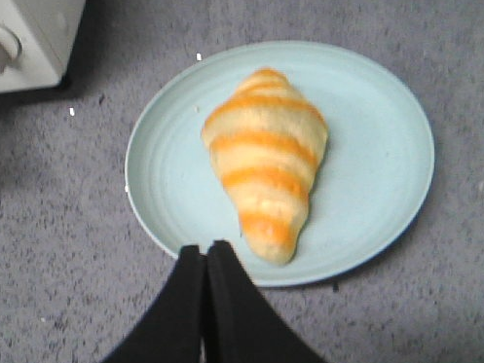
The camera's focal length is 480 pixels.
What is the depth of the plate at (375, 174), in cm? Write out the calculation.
True size ≈ 19.6 cm
Edge pixels: (143, 112), (419, 207)
Apparent size = √((419 - 143)² + (207 - 112)²) = 292 px
Distance from the camera = focal length × true size / apparent size = 480 × 19.6 / 292 = 32.2 cm
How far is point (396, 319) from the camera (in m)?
0.259
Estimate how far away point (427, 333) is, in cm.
25.3
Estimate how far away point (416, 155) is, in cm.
29.9
